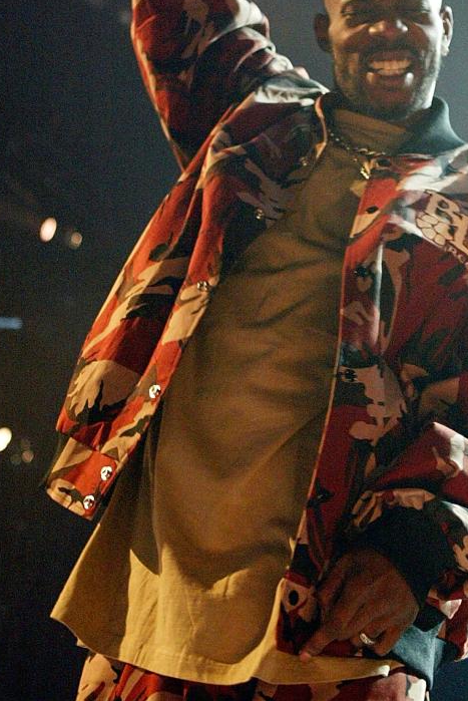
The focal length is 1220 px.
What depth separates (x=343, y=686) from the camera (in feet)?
4.66

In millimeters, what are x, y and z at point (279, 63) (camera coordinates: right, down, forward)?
(75, -481, 2012)

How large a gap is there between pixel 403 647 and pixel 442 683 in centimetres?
240

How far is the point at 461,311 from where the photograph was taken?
1610mm

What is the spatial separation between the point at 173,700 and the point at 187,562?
16 cm

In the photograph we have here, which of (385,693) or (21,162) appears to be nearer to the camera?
(385,693)

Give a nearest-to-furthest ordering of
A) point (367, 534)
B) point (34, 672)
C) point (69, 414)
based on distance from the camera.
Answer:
point (367, 534) < point (69, 414) < point (34, 672)

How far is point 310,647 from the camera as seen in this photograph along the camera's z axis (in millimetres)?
1381

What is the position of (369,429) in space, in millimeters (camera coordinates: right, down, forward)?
(164, 95, 1477)

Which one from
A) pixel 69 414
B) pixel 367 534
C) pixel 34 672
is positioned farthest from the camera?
pixel 34 672

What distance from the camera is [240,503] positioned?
1541 millimetres

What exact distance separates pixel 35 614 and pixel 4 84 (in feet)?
5.60

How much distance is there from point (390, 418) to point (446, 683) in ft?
7.94

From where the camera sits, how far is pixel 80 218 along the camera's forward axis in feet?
12.4

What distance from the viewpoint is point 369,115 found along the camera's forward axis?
1.87m

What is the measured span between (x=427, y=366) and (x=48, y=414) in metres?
2.09

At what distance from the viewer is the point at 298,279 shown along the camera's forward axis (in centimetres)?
172

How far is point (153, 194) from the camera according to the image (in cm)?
359

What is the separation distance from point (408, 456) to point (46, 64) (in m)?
2.88

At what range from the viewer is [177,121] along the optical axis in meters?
1.97

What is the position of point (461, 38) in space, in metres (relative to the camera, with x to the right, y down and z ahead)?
(0.73, -1.01, 3.83)

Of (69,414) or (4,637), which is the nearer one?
(69,414)

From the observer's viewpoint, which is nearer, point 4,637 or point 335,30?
point 335,30
